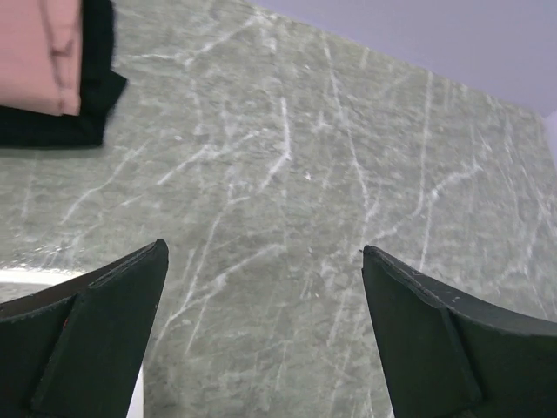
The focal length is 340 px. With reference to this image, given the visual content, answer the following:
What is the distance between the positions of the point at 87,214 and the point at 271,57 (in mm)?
344

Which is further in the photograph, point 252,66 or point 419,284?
point 252,66

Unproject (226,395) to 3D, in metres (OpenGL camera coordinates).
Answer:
(-0.051, -0.187, -0.343)

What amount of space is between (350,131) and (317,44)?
0.16 meters

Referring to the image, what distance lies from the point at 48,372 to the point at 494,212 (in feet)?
2.25

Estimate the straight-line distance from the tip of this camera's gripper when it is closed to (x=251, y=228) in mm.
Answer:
265

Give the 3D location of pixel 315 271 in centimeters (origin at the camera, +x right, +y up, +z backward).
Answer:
(4.8, -7.5, -42.7)

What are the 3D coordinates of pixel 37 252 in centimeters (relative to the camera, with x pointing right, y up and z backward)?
(-22.8, -4.0, -32.1)

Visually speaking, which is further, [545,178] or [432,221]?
[545,178]

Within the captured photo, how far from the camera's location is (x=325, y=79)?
546mm

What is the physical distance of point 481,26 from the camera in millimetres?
576

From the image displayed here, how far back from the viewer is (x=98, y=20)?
0.41 m

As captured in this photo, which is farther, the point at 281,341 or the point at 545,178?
the point at 545,178

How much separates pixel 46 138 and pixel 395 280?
0.36 metres

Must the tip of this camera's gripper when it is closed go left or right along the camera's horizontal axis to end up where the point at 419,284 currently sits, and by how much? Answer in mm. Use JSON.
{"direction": "right", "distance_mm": 48}

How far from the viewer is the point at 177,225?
381 millimetres

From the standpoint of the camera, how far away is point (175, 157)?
15.97 inches

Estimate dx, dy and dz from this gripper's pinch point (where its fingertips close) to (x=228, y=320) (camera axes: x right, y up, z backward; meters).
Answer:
(-0.047, -0.101, -0.219)

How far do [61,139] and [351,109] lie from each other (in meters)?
0.41

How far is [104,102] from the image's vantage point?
1.237 feet

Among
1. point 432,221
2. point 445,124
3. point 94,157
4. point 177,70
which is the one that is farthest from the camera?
point 445,124

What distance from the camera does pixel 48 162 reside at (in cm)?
35.0

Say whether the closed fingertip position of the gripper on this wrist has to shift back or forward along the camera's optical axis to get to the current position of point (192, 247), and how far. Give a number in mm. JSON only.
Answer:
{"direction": "forward", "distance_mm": 230}

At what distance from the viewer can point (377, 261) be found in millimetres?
129

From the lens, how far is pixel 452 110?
2.141 ft

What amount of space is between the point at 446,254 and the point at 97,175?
0.49m

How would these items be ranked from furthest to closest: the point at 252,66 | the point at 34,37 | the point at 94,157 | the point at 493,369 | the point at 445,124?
the point at 445,124 > the point at 252,66 > the point at 94,157 > the point at 34,37 > the point at 493,369
